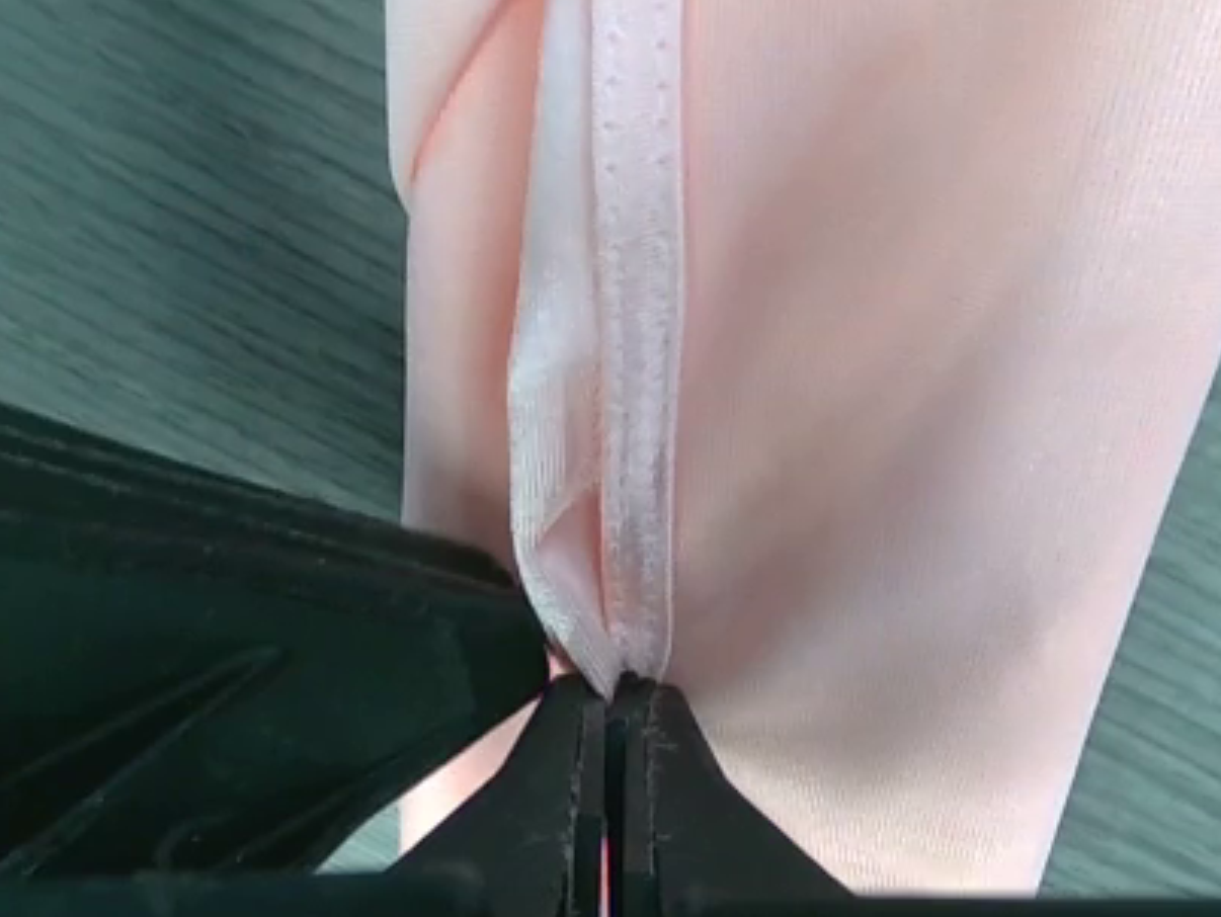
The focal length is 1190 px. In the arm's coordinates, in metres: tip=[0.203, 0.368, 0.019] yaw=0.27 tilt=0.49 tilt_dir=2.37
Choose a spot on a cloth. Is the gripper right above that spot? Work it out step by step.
Cloth: pixel (839, 174)
Where the gripper would land: (636, 687)
Error right in the picture ≈ 0.022 m
Error up in the picture ≈ 0.065 m
Picture right, in the arm's axes = (cos(yaw), sin(yaw)) = (cos(0.27), sin(0.27)) = (0.964, 0.267)
Picture up, in the arm's axes = (-sin(yaw), cos(yaw)) = (-0.267, 0.964)
Move = error right * picture right + error up * picture up = 0.022 * (0.964, 0.267) + 0.065 * (-0.267, 0.964) = (0.004, 0.069) m
New position = tip + move = (0.203, 0.368) + (0.004, 0.069) = (0.207, 0.437) m
Distance to move = sqrt(0.004^2 + 0.069^2) = 0.069 m
Lined up (within 0.02 m)? 0.069 >= 0.02, so no
